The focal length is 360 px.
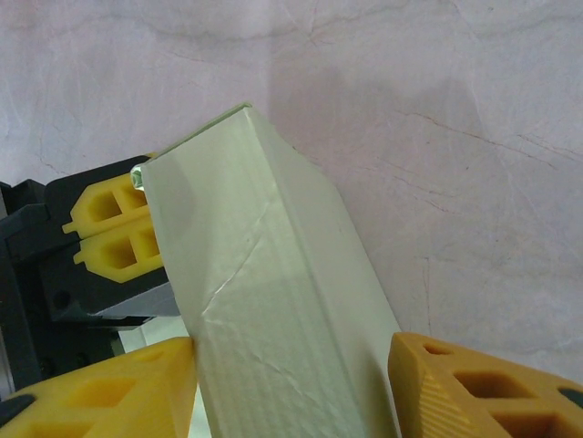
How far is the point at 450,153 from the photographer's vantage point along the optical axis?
16.7cm

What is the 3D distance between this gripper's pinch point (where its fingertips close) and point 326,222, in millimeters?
46

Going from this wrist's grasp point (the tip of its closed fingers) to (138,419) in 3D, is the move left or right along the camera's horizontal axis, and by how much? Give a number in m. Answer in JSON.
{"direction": "left", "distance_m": 0.026}

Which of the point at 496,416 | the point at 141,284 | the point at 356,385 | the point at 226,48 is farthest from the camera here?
the point at 226,48

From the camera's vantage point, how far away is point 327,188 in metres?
0.155

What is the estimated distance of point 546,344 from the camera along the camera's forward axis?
0.147 m

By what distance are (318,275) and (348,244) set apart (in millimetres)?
61

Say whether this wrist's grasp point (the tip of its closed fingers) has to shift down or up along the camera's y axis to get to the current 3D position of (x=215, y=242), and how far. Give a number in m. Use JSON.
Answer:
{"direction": "up", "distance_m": 0.029}

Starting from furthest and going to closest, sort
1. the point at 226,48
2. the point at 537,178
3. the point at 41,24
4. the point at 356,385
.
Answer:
1. the point at 41,24
2. the point at 226,48
3. the point at 537,178
4. the point at 356,385

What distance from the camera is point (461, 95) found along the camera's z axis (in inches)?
6.61

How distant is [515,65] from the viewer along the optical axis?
161 mm

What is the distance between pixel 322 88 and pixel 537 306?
0.474 feet

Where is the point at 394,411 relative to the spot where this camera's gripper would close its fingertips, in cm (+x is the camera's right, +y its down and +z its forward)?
(2.7, 1.6, 0.2)

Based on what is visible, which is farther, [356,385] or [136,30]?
[136,30]

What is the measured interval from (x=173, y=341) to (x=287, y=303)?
2.9 centimetres

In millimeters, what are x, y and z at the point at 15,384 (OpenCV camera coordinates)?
(-81, 49, 106)

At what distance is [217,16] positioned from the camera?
22.3 centimetres

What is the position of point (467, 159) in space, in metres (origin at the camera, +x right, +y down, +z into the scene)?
(0.083, -0.028, 0.164)

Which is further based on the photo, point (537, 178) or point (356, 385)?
point (537, 178)

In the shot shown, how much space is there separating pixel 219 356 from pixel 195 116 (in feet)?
0.554

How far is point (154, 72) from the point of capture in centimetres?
23.6

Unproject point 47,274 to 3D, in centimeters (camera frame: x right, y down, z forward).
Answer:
(-8.0, 1.8, 11.9)

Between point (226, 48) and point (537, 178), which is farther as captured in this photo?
point (226, 48)

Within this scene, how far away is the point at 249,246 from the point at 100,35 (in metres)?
0.253

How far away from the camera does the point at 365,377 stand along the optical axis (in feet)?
0.287

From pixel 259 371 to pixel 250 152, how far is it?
0.176 feet

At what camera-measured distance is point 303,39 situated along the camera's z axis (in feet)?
0.656
